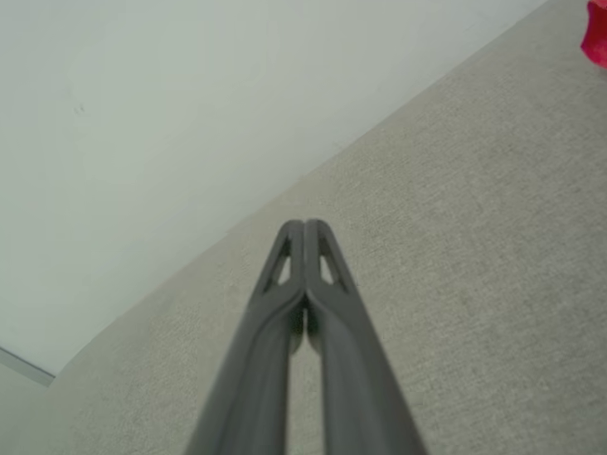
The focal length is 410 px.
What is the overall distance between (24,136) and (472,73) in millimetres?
692

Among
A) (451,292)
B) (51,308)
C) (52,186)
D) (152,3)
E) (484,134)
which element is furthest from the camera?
(51,308)

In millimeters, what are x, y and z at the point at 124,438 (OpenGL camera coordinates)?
(-155, -182, -352)

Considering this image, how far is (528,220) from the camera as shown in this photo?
0.706 ft

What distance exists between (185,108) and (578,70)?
516 mm

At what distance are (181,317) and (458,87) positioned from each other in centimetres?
36.1

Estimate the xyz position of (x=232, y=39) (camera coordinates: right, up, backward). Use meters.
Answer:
(-0.100, 0.266, -0.554)

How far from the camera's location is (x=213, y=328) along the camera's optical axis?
0.368 metres

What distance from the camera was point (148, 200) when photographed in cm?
71.8

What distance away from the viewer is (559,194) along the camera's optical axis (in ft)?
0.696

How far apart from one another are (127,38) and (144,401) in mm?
483

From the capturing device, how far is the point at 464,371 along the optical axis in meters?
0.190

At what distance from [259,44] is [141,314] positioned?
16.17 inches

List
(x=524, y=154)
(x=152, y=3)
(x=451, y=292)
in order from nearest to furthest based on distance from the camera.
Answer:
1. (x=451, y=292)
2. (x=524, y=154)
3. (x=152, y=3)

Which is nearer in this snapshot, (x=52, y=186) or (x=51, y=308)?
(x=52, y=186)

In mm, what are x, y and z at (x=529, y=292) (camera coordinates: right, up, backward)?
(106, -30, -191)

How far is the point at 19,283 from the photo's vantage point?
0.865 meters

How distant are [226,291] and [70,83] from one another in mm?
451

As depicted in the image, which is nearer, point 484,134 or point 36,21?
point 484,134

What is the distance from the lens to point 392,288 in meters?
0.250

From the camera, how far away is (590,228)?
19.0 cm

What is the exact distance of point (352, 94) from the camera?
0.590 metres

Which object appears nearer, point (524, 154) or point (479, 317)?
point (479, 317)
